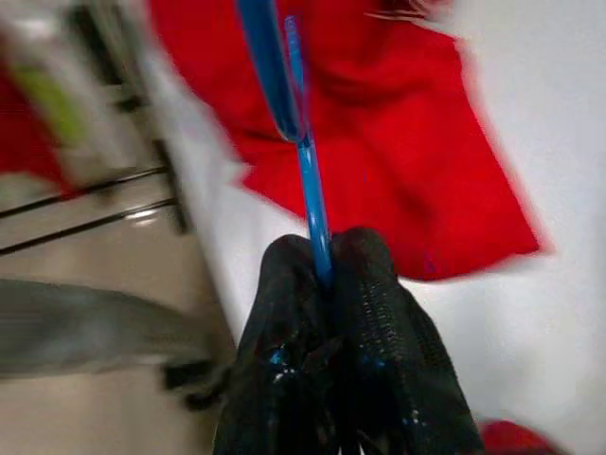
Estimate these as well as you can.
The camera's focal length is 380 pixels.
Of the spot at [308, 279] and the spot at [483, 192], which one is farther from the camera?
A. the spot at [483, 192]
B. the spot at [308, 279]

A. the spot at [483, 192]

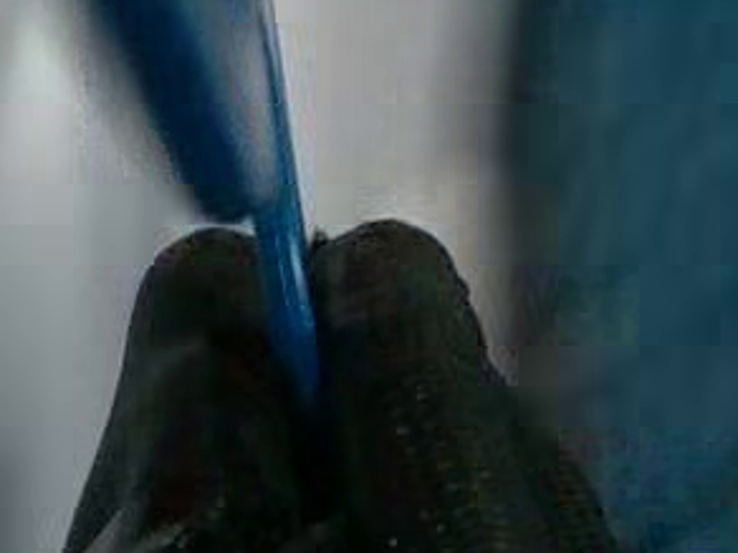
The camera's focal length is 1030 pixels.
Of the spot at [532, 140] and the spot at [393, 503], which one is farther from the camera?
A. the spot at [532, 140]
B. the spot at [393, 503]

A. the spot at [532, 140]

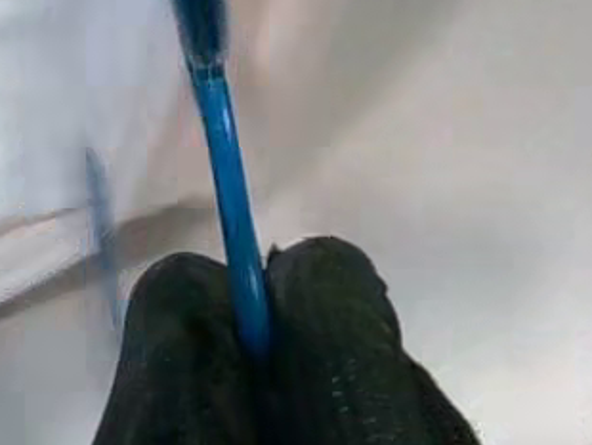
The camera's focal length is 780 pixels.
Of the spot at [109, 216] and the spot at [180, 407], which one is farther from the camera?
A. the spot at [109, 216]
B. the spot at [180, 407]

A. the spot at [109, 216]

